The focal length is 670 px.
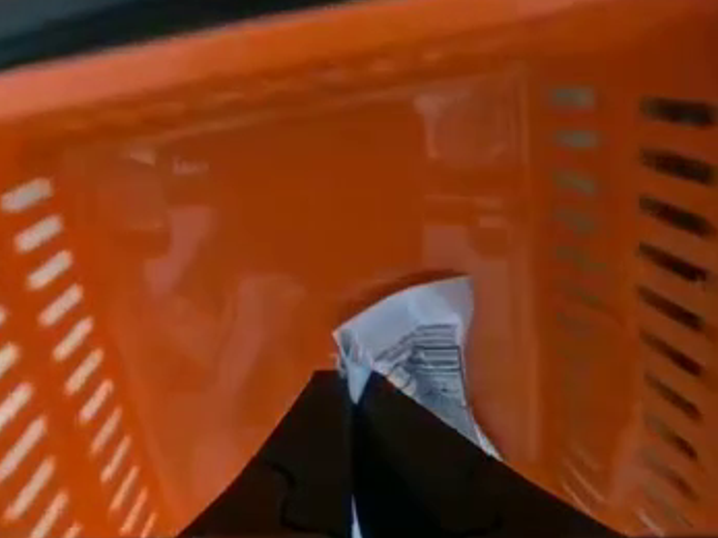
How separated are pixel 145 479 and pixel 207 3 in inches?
3.81

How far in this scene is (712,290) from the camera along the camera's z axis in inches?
3.53

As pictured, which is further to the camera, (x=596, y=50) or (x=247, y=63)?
(x=596, y=50)

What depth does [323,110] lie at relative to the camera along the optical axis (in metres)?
0.120

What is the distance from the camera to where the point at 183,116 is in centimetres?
11.4

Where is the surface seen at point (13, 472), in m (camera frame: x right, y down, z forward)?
(-0.053, 0.031, 0.097)

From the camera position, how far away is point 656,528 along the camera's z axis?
0.383ft

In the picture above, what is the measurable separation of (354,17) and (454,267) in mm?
75

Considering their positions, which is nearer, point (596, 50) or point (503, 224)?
point (596, 50)

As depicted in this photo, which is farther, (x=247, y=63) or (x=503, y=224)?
(x=503, y=224)

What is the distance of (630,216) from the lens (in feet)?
0.345

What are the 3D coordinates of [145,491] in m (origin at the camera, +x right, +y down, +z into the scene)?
(-0.046, 0.048, 0.139)

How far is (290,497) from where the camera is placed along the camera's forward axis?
64 millimetres

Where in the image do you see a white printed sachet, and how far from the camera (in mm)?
(416, 373), 138 mm

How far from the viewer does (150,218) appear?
124 mm

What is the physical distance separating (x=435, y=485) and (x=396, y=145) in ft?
0.232

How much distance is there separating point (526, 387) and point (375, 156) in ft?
0.194

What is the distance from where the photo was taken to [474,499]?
65mm
